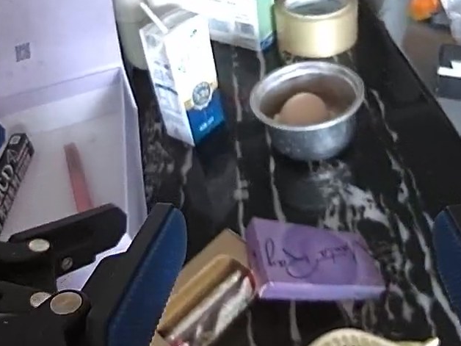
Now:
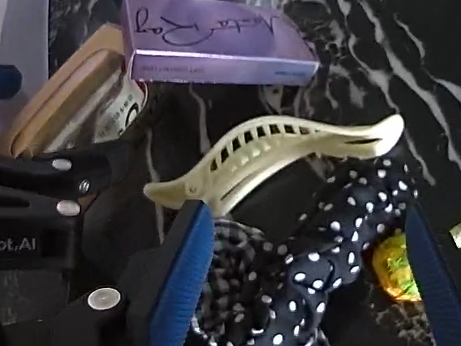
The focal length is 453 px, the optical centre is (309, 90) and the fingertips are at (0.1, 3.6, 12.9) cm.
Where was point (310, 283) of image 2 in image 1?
out of view
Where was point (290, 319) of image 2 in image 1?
out of view
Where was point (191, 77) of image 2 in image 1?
[299, 296]
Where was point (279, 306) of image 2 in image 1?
out of view
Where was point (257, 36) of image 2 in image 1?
[345, 265]
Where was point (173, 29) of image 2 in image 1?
[292, 261]
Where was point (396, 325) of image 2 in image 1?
out of view
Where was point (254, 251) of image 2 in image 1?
out of view
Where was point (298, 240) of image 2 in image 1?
out of view
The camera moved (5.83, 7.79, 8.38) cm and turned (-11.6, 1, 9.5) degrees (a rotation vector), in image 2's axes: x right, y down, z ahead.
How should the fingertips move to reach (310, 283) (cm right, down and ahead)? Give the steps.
Same point in image 1: out of view, so can't triangulate
Estimated depth ≈ 12.7 cm
Right of the camera ≈ 0.0 cm
Down from the camera ≈ 5.8 cm
Offset = (right, down, depth) - fingertips = (0.0, 5.8, 12.7) - (0.1, 3.6, 12.9) = (-0.1, 2.2, -0.2) cm
If I closed now, would that point be between the fingertips? no
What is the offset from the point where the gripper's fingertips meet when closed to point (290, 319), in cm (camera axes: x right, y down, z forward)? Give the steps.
Same point in image 1: out of view, so can't triangulate
Estimated depth ≈ 12.0 cm
Right of the camera ≈ -0.6 cm
Down from the camera ≈ 6.7 cm
Offset = (right, down, depth) - fingertips = (-0.6, 6.7, 12.0) - (0.1, 3.6, 12.9) = (-0.7, 3.1, -0.9) cm
If I closed now, would that point be between the fingertips? no
